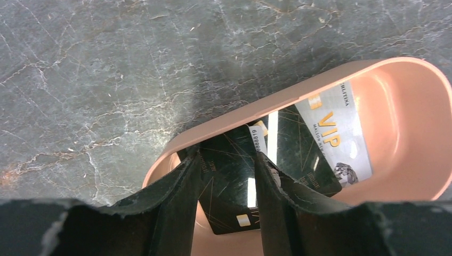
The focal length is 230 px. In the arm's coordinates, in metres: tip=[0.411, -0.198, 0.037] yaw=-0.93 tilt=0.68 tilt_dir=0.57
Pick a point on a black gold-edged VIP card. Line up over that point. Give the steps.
Black gold-edged VIP card: at (228, 200)
Going straight down, the gripper lands at: (226, 153)
Offset right in the picture ≈ 0.001 m
Offset up in the picture ≈ -0.037 m
Picture right, in the arm's axes = (cos(yaw), sin(yaw)) = (cos(-0.93), sin(-0.93)) = (0.598, -0.802)
Picture up, in the arm's axes = (-sin(yaw), cos(yaw)) = (0.802, 0.598)
Move = offset right * picture right + offset up * picture up = 0.001 * (0.598, -0.802) + (-0.037) * (0.802, 0.598) = (-0.029, -0.023) m
New position = tip + move = (0.411, -0.198) + (-0.029, -0.023) = (0.382, -0.221) m
Length of the move = sqrt((-0.029)^2 + (-0.023)^2) = 0.037 m
Already lined up (within 0.02 m)? 0.037 >= 0.02, so no
